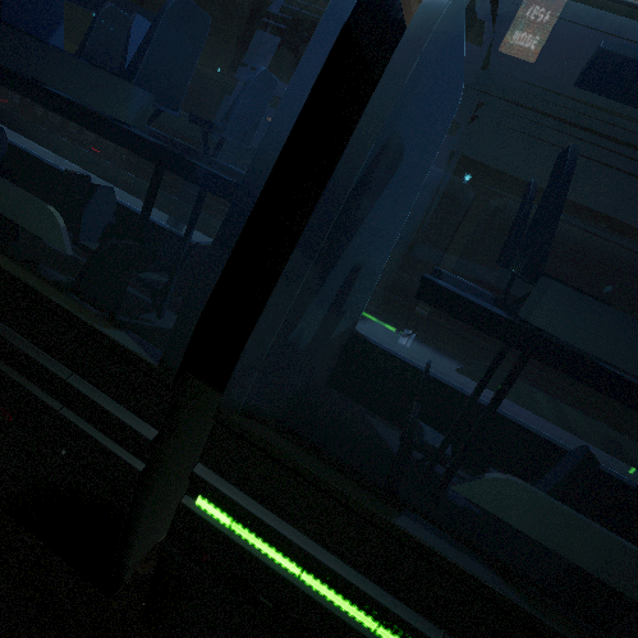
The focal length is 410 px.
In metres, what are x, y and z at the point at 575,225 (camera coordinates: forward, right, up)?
(8.27, 5.28, 1.92)

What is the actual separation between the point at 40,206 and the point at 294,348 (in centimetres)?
205

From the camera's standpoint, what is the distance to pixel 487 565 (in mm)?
2137

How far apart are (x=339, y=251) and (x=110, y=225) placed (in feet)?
12.5

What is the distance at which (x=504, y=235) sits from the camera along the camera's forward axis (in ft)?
77.7

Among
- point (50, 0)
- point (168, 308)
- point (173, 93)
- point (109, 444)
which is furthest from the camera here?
point (168, 308)

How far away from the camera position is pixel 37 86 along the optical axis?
322cm

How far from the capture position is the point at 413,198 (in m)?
4.07

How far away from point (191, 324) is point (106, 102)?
156cm

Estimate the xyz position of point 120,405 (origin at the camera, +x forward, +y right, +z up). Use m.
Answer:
(2.69, -1.29, -0.56)

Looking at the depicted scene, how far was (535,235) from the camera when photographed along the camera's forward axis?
2.23 m

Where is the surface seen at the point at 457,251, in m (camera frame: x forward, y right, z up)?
(24.67, 8.40, 4.15)

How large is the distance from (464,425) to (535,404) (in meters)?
0.76

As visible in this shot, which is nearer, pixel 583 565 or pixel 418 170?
pixel 583 565

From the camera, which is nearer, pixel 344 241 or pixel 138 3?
pixel 344 241

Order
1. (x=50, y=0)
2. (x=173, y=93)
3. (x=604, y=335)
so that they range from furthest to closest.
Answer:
(x=50, y=0) > (x=173, y=93) > (x=604, y=335)

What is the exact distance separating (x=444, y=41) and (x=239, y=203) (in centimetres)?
149

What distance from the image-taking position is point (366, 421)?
15.1ft

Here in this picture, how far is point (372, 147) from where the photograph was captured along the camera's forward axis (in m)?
2.09

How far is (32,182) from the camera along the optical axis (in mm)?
5983

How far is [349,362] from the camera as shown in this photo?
4.86 metres

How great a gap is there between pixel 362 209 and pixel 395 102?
2.07 ft

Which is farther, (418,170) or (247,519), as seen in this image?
(418,170)
